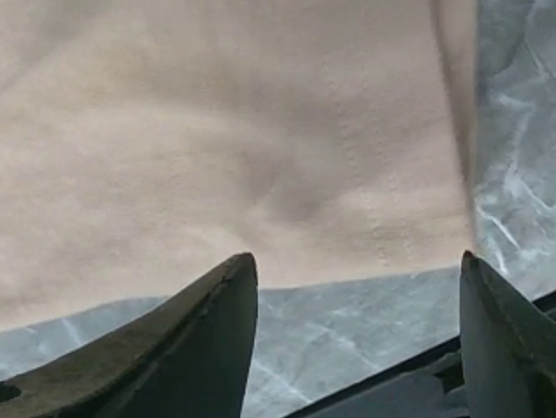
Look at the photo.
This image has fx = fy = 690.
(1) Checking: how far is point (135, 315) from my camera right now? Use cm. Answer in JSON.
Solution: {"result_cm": 23.2}
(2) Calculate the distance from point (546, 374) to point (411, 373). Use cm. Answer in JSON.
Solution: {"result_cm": 20.1}
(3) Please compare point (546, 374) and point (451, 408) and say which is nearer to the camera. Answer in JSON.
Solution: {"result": "point (546, 374)"}
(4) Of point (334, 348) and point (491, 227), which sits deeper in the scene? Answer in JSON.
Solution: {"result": "point (334, 348)"}
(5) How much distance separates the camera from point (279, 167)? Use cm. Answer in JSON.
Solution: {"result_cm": 17.2}
